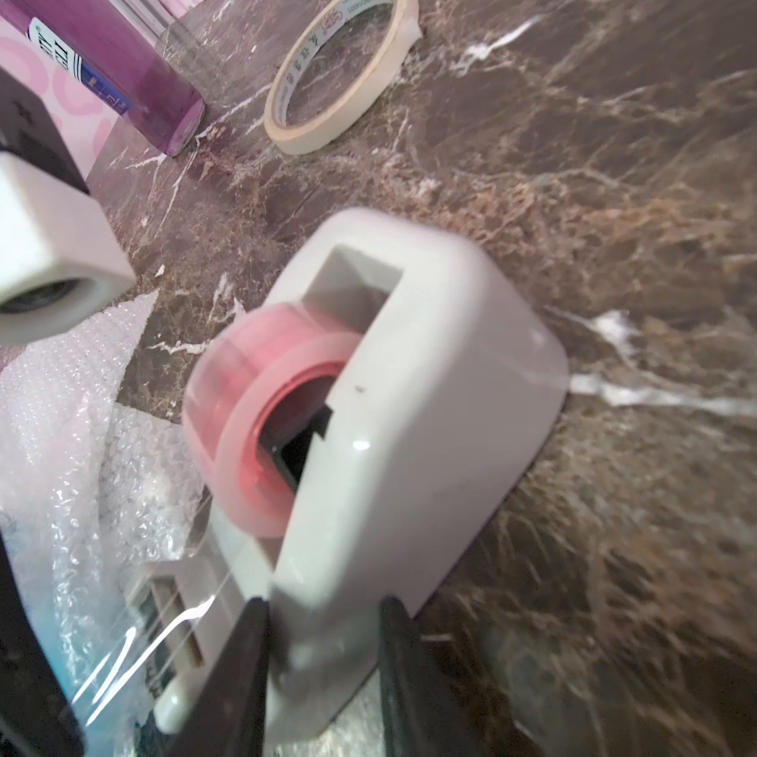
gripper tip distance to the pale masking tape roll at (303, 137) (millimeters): 195
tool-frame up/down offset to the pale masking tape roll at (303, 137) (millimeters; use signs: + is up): 94
